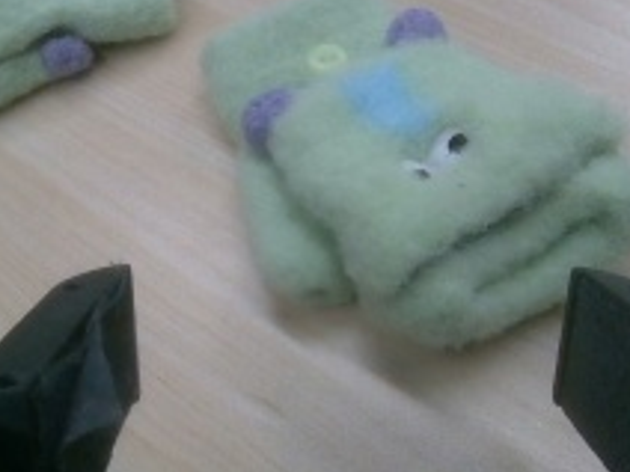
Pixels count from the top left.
Measured from the camera, pixel [500, 155] is 5.2 in away.
Measured from the camera, the green mitten @ [432, 173] is 5.3 in away.
Measured from the camera, pixel [488, 87] is 5.6 in away.
Measured from the camera, pixel [230, 120] is 7.2 in away.
Measured from the camera, pixel [84, 330] is 3.0 in away.
Measured from the camera, pixel [450, 13] is 8.1 in away.
The distance from the camera to pixel [485, 396] comes out to 5.4 in.
Looking through the camera, pixel [138, 298] is about 6.4 in away.
